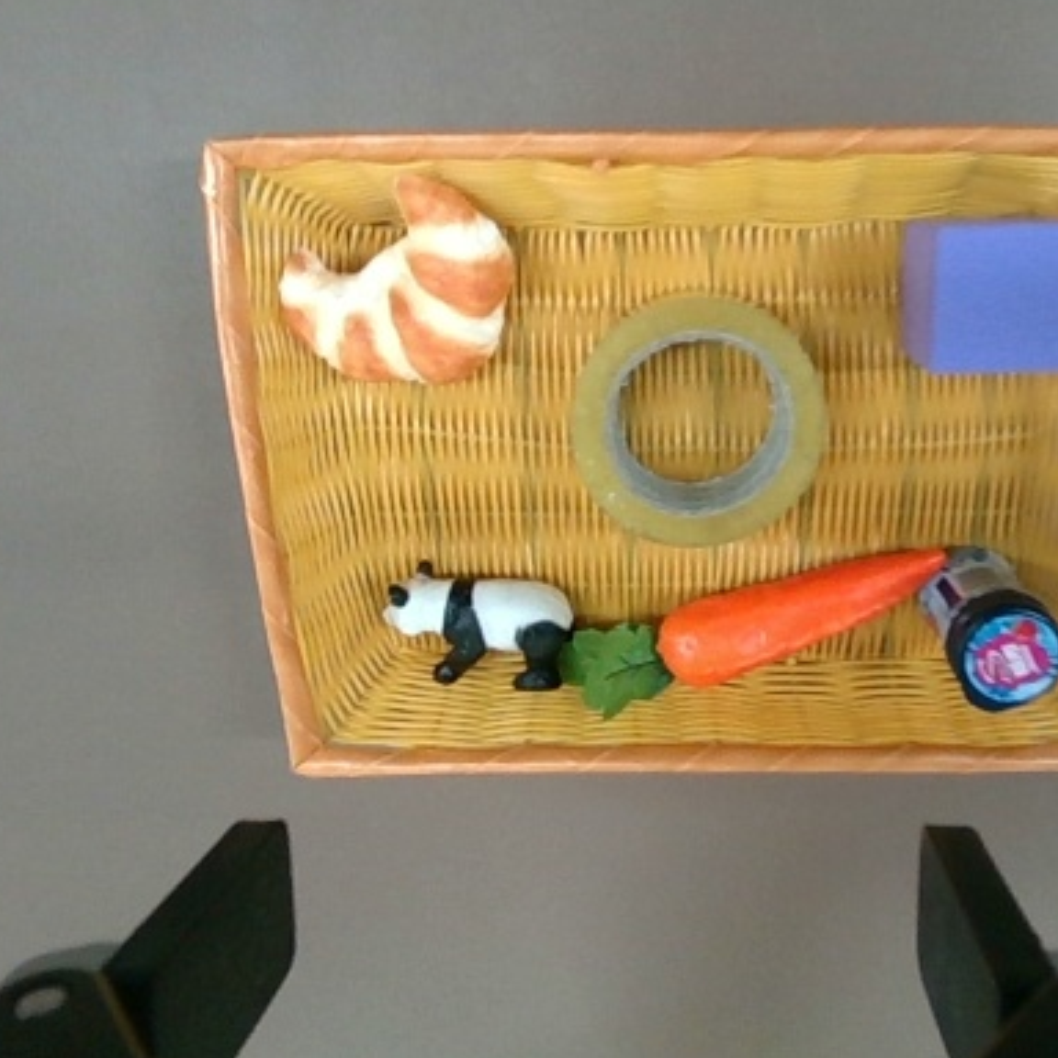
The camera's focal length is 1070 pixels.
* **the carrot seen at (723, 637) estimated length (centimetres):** 14.1
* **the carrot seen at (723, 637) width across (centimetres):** 3.3
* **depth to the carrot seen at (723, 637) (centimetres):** 50.7
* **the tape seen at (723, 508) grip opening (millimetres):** 111
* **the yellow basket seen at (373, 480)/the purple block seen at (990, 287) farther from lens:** yellow basket
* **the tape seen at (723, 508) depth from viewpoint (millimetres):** 476
